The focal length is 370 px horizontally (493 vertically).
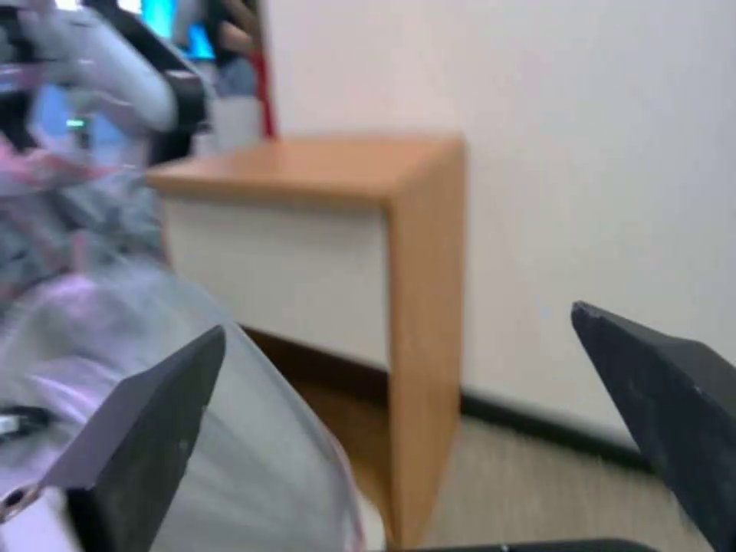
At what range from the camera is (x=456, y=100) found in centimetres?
65.5

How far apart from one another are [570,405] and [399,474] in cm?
43.3

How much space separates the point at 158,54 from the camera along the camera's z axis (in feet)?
4.808

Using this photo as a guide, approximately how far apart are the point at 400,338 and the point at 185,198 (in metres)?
0.319

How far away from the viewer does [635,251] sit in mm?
618

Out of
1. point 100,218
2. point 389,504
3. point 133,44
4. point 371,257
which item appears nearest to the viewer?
point 371,257

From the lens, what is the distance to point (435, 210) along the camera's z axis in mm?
552

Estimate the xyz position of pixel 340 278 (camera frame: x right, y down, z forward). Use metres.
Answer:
(-0.033, 0.002, 0.452)

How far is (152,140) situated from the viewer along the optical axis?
1495 mm

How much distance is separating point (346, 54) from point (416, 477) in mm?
576

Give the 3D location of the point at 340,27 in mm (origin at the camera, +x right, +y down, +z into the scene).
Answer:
(-51, -349, 696)

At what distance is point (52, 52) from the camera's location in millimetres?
1276

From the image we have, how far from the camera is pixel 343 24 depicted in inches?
27.26

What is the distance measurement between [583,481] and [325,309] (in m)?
0.498

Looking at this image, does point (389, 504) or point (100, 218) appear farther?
point (100, 218)

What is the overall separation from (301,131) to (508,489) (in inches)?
25.56

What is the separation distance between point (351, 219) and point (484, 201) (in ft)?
1.202

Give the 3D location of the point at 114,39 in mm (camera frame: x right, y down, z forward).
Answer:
(-930, -653, 1358)

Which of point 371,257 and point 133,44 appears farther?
point 133,44

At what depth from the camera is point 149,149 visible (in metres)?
1.487

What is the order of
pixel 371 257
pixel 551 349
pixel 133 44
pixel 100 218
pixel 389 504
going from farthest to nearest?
pixel 133 44 > pixel 100 218 > pixel 551 349 > pixel 389 504 > pixel 371 257

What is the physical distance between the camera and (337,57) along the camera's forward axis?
28.20 inches

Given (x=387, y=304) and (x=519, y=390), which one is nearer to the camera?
(x=387, y=304)
